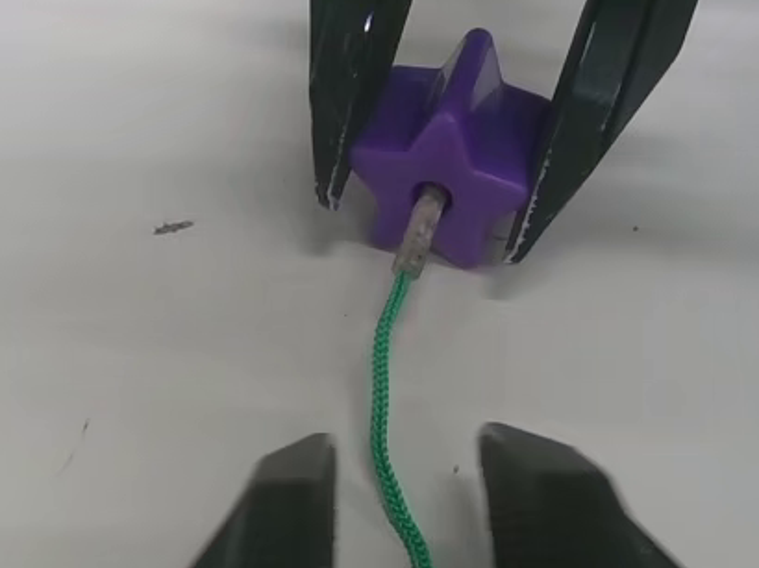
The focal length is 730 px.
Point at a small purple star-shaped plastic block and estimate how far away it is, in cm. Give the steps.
Location: (448, 128)
Opposite edges: (368, 123), (528, 162)
Apparent span = √((528 - 368)² + (162 - 123)²) = 165 px
Real span ≈ 2.8 cm
Distance from the camera = focal length × real span / apparent span = 730 × 2.8 / 165 = 12.4 cm
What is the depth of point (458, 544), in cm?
10.3
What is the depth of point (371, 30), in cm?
11.3
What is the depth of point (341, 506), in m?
0.11
